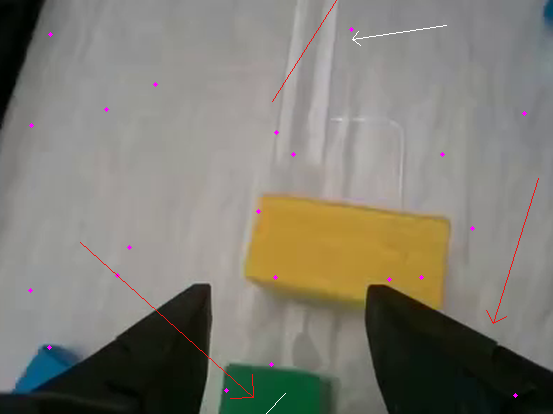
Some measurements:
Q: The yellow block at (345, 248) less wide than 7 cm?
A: yes
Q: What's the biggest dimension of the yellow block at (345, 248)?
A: 5.9 cm
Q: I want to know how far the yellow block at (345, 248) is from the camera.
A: 13.9 cm
